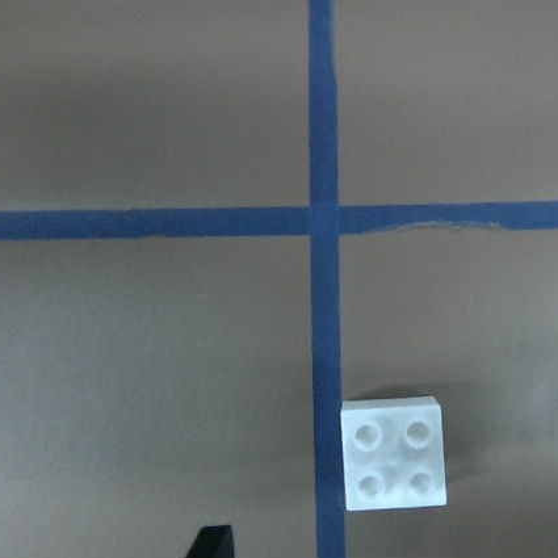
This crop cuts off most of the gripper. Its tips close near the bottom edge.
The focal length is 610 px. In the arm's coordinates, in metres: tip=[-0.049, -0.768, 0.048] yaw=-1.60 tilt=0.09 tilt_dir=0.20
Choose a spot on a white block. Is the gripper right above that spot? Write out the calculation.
White block: pixel (393, 439)
Going straight down, the gripper lands at: (409, 495)
Gap right in the picture ≈ -0.005 m
Gap up in the picture ≈ 0.018 m
Picture right, in the arm's axes = (cos(yaw), sin(yaw)) = (cos(-1.60), sin(-1.60)) = (-0.029, -1.000)
Picture up, in the arm's axes = (-sin(yaw), cos(yaw)) = (1.000, -0.029)
Move = gap right × picture right + gap up × picture up = -0.005 × (-0.029, -1.000) + 0.018 × (1.000, -0.029) = (0.018, 0.004) m
Target = tip + move = (-0.049, -0.768) + (0.018, 0.004) = (-0.031, -0.764) m
Distance to move = √(0.018² + 0.004²) = 0.018 m
Lined up (within 0.02 m)? 0.018 < 0.02, so yes
